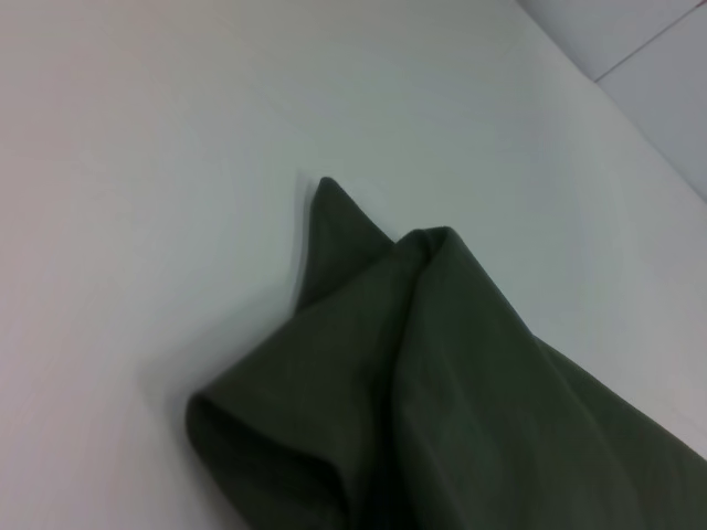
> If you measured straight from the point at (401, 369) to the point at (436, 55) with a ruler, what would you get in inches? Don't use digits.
Fourteen inches.
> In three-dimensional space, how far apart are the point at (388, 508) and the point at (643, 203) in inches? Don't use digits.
Twenty-six inches.
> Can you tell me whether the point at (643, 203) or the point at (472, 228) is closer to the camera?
The point at (472, 228).
